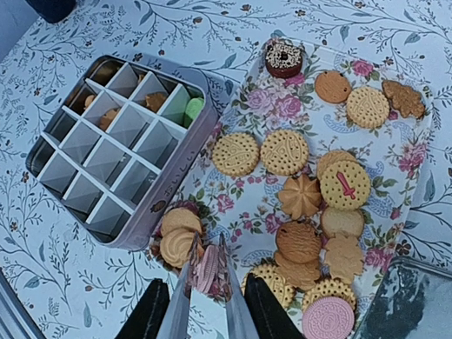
Measured left/right from the fingertips, the floral tray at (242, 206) sits 1.5 inches right.
Measured left/right from the fingertips, the pink cookie at (329, 319) sits 4.0 inches right.
The fingertips would draw level with the pink cookie at (329, 319) after a forward move of 2.1 inches.
For the arm to point straight at the pink cookie at (329, 319), its up/down shift in the gripper's own frame is 5.2 inches down.
